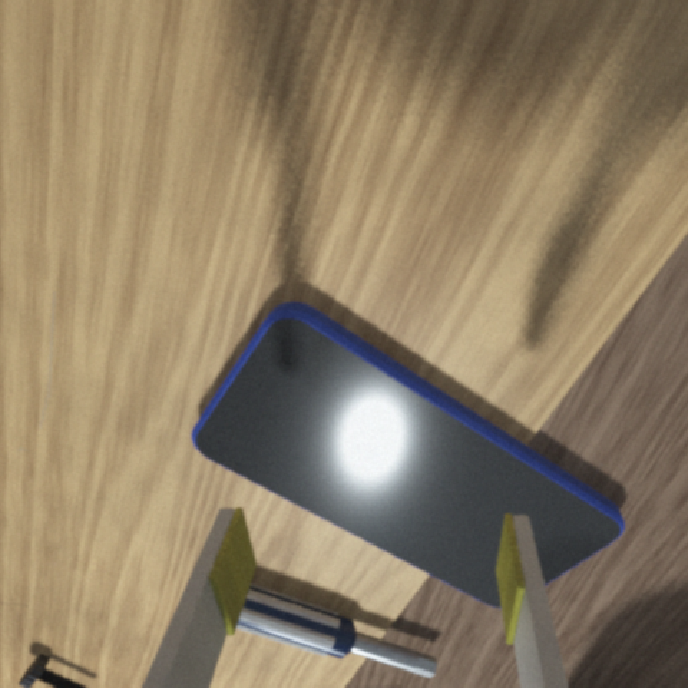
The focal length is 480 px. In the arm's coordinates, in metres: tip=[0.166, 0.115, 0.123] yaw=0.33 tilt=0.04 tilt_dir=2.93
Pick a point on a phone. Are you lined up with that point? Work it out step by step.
Phone: pixel (393, 456)
Going straight down, the gripper lands at: (387, 438)
Gap right in the picture ≈ 0.002 m
Gap up in the picture ≈ -0.008 m
Picture right, in the arm's axes = (cos(yaw), sin(yaw)) = (cos(0.33), sin(0.33)) = (0.946, 0.324)
Picture up, in the arm's axes = (-sin(yaw), cos(yaw)) = (-0.324, 0.946)
Move = gap right × picture right + gap up × picture up = 0.002 × (0.946, 0.324) + (-0.008) × (-0.324, 0.946) = (0.004, -0.007) m
New position = tip + move = (0.166, 0.115) + (0.004, -0.007) = (0.170, 0.108) m
Distance to move = √(0.004² + (-0.007)²) = 0.008 m
Lined up (within 0.02 m)? 0.008 < 0.02, so yes
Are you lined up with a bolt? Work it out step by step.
Bolt: pixel (46, 675)
Going straight down, the gripper lands at: (387, 438)
Gap right in the picture ≈ -0.181 m
Gap up in the picture ≈ -0.171 m
Picture right, in the arm's axes = (cos(yaw), sin(yaw)) = (cos(0.33), sin(0.33)) = (0.946, 0.324)
Picture up, in the arm's axes = (-sin(yaw), cos(yaw)) = (-0.324, 0.946)
Move = gap right × picture right + gap up × picture up = -0.181 × (0.946, 0.324) + (-0.171) × (-0.324, 0.946) = (-0.116, -0.220) m
New position = tip + move = (0.166, 0.115) + (-0.116, -0.220) = (0.050, -0.105) m
Distance to move = √((-0.116)² + (-0.220)²) = 0.249 m
Lined up (within 0.02 m)? 0.249 ≥ 0.02, so no
